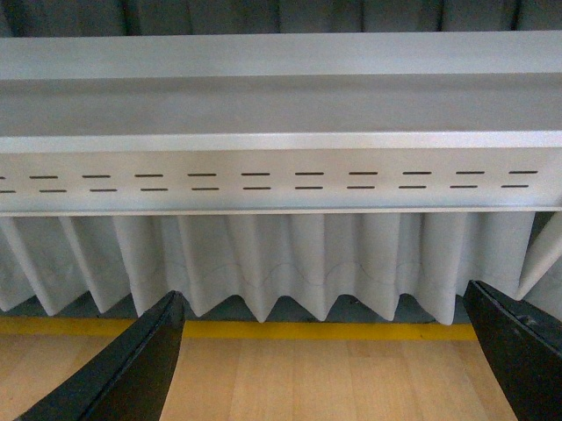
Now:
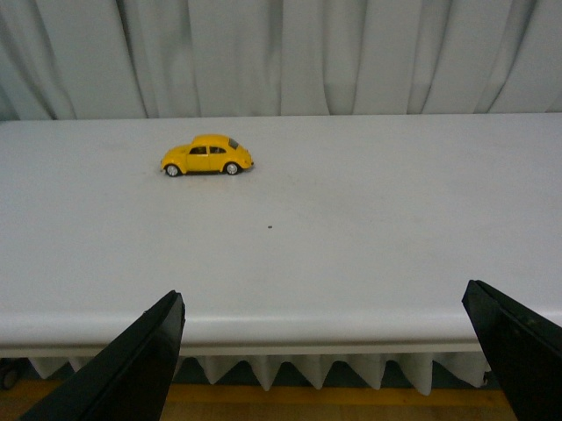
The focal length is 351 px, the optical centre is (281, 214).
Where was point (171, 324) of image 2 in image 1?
on the gripper
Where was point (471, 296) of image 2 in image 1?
on the gripper
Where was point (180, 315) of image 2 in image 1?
on the gripper
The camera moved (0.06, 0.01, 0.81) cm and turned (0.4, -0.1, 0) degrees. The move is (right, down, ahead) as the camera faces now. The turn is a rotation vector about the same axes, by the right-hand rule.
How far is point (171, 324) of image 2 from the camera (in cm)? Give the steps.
In image 1: it moves with the camera, so can't triangulate
Depth by eye ≈ 9.2 cm
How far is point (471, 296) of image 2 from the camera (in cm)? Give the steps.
In image 1: it moves with the camera, so can't triangulate
Depth by eye ≈ 9.9 cm
